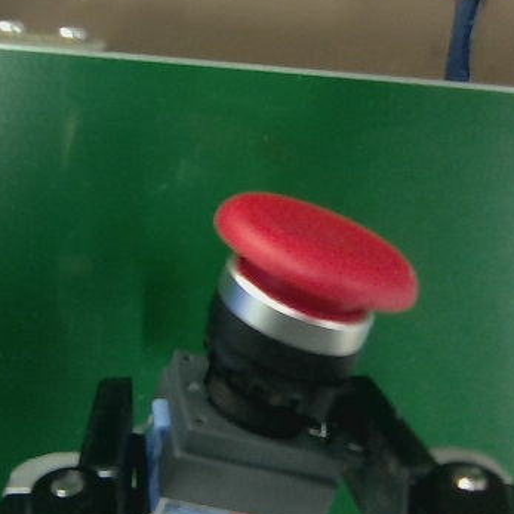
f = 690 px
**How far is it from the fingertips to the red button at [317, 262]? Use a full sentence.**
Measured from the fingertips, the red button at [317, 262] is 0.047 m away.

